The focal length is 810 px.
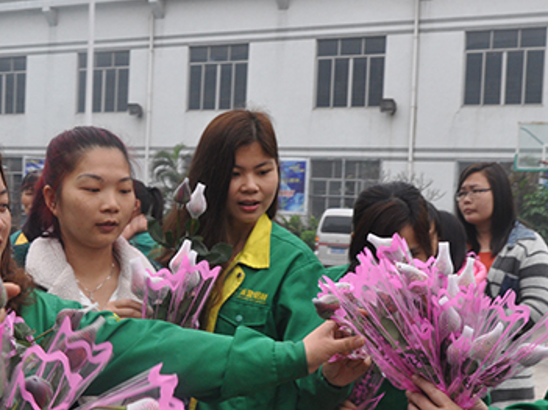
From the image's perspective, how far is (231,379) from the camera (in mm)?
1711

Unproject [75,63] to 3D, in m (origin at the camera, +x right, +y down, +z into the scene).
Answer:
(-5.55, -3.96, 23.08)

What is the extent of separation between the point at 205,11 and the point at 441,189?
26.3ft

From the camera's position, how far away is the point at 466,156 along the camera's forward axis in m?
19.4

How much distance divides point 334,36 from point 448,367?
64.2 feet

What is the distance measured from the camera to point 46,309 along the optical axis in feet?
5.74

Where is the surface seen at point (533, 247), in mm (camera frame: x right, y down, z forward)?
(1187, 193, 3676)

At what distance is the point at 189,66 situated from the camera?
22373 millimetres

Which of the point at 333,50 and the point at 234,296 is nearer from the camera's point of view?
the point at 234,296

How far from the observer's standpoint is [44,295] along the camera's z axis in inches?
71.4

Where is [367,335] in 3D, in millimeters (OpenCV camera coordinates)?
(209, 293, 1785)

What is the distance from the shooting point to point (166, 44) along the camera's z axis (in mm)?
22523

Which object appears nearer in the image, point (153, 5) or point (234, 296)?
point (234, 296)

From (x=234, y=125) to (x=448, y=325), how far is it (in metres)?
1.00

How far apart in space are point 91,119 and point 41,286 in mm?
21179

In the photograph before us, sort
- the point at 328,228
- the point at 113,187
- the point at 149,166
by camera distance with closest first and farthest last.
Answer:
the point at 113,187
the point at 328,228
the point at 149,166

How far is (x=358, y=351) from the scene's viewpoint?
196 cm

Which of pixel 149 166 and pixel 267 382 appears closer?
pixel 267 382

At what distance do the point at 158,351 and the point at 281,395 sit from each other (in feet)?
1.98

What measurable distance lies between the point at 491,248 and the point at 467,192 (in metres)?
0.29

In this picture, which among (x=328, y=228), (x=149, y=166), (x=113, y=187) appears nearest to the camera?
(x=113, y=187)

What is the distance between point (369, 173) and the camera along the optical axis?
2053 centimetres

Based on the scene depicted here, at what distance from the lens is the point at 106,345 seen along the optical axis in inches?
54.8
